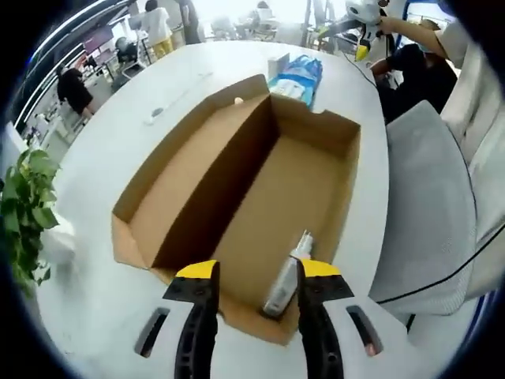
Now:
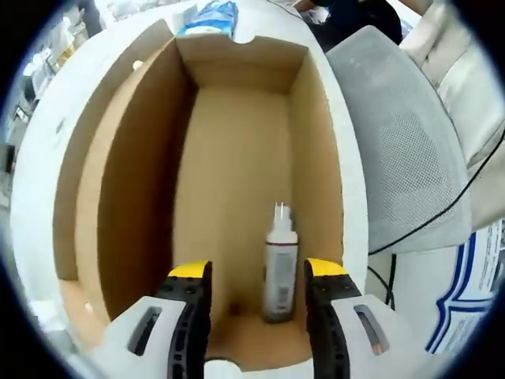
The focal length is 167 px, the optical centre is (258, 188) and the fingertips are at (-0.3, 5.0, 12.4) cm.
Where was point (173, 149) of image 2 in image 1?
[247, 176]
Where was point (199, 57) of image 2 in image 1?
[284, 115]
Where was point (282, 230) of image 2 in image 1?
[302, 251]
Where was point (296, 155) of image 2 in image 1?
[331, 204]
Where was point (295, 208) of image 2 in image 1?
[317, 241]
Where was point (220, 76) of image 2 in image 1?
[296, 131]
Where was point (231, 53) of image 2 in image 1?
[307, 118]
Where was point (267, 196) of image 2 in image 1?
[300, 226]
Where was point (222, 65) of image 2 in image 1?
[299, 124]
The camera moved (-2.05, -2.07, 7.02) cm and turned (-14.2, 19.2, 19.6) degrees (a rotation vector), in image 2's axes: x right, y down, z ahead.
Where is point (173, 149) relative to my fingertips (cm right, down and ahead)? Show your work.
Match in image 1: (247, 176)
Lens distortion: too large to triangulate
Estimated depth ~ 16.9 cm
Right of the camera ~ -9.7 cm
Down from the camera ~ -4.4 cm
From the fingertips = (right, down, depth) - fingertips = (-9.7, -4.4, 16.9) - (-0.3, 5.0, 12.4) = (-9.4, -9.4, 4.5) cm
Between the fingers? no
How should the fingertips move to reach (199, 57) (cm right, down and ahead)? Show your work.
Match in image 1: (284, 115)
Lens distortion: too large to triangulate
Estimated depth ~ 14.3 cm
Right of the camera ~ -7.0 cm
Down from the camera ~ -15.5 cm
From the fingertips = (right, down, depth) - fingertips = (-7.0, -15.5, 14.3) - (-0.3, 5.0, 12.4) = (-6.7, -20.5, 1.9) cm
Between the fingers? no
